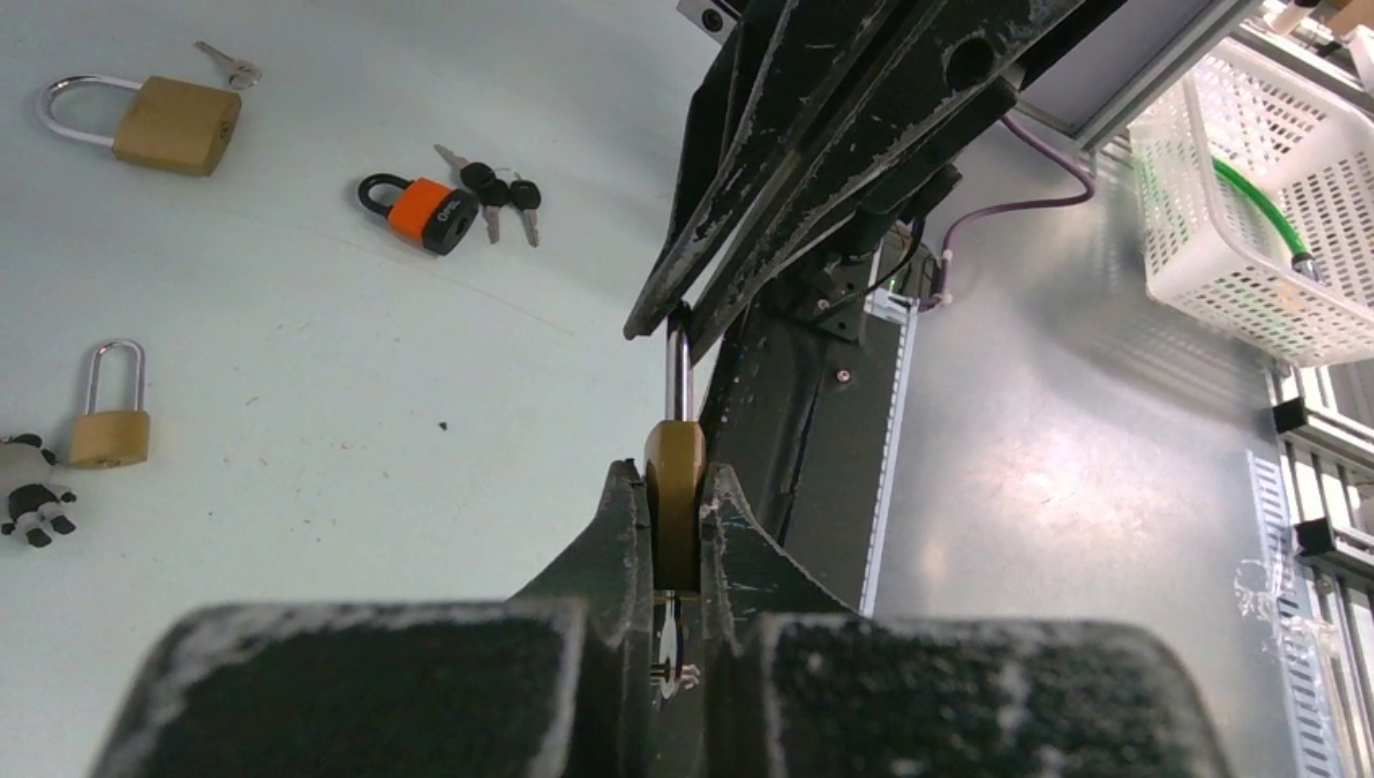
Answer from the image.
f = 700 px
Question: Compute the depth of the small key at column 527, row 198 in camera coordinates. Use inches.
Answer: 19.5 in

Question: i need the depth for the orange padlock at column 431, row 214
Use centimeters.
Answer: 44.9 cm

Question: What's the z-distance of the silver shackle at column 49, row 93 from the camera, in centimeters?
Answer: 42.7 cm

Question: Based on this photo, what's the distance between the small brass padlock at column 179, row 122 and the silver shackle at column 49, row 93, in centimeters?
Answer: 7.7 cm

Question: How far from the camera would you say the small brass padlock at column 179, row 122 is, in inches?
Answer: 17.0 in

